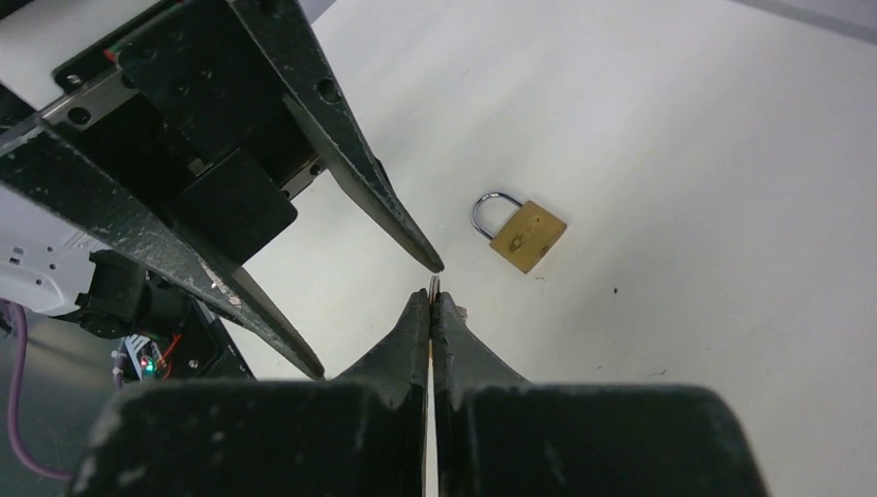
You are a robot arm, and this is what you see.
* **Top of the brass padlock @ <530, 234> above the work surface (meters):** 0.017
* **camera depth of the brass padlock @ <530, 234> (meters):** 0.463
